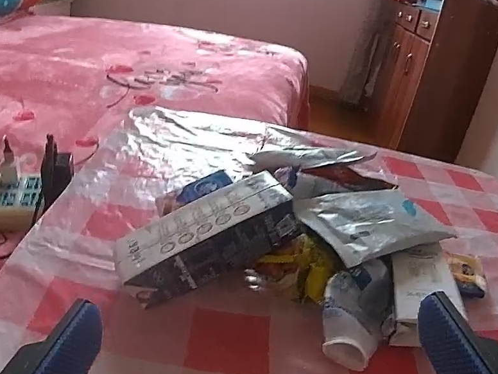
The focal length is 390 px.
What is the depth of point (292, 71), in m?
1.387
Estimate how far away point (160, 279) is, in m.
0.256
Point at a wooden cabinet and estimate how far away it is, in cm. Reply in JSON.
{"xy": [442, 66], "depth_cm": 150.6}
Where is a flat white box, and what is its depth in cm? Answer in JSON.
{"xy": [423, 277], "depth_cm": 29.0}
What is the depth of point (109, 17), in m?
2.610
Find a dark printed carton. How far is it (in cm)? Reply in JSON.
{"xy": [207, 242], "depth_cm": 25.9}
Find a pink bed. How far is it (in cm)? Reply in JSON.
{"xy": [8, 78], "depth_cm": 87.8}
